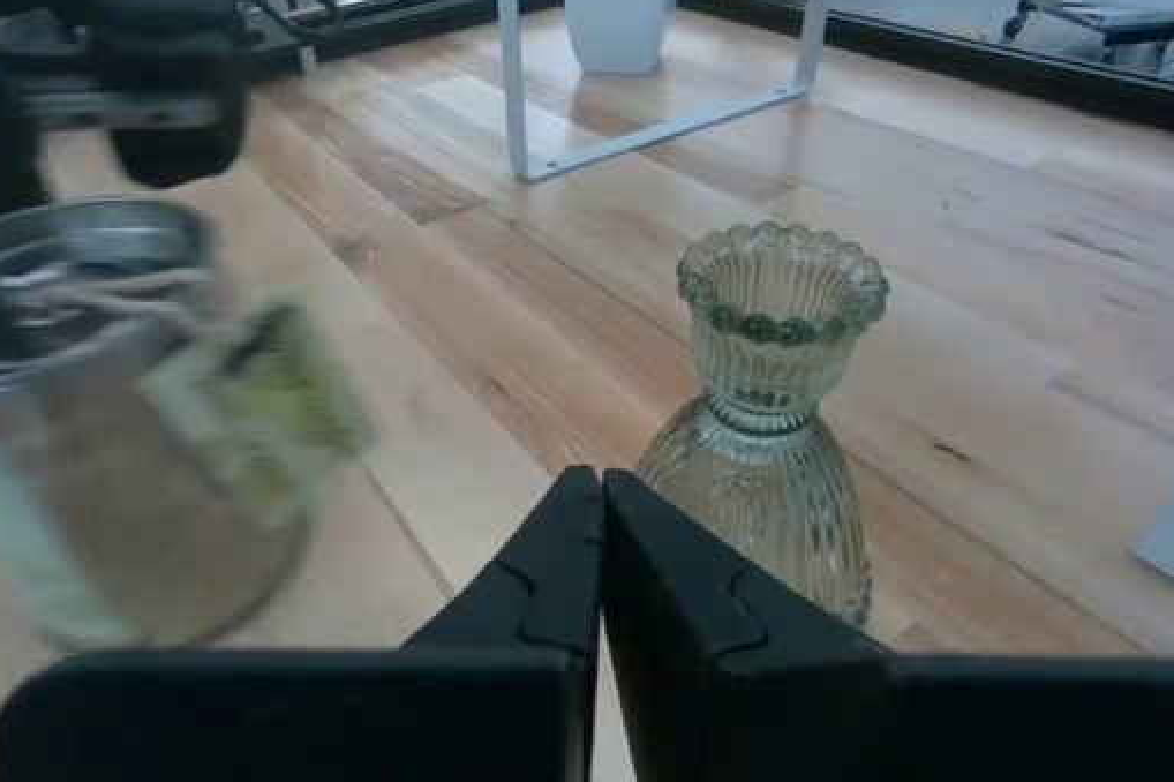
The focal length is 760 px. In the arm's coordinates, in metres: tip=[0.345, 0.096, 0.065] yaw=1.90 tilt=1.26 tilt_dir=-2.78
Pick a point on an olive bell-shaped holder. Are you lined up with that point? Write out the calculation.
Olive bell-shaped holder: pixel (766, 402)
Where the gripper would land if it went straight down: (617, 761)
Gap right in the image: about 0.032 m
Gap up in the image: about 0.035 m
Image right, in the arm's axes = (cos(yaw), sin(yaw)) = (cos(1.90), sin(1.90)) = (-0.323, 0.946)
Image up, in the arm's axes = (-sin(yaw), cos(yaw)) = (-0.946, -0.323)
Move = gap right * image right + gap up * image up = 0.032 * (-0.323, 0.946) + 0.035 * (-0.946, -0.323) = (-0.043, 0.019) m
Target = tip + move = (0.345, 0.096) + (-0.043, 0.019) = (0.302, 0.115) m
Length of the move = sqrt((-0.043)^2 + 0.019^2) = 0.047 m
Lined up (within 0.02 m)? 0.047 >= 0.02, so no
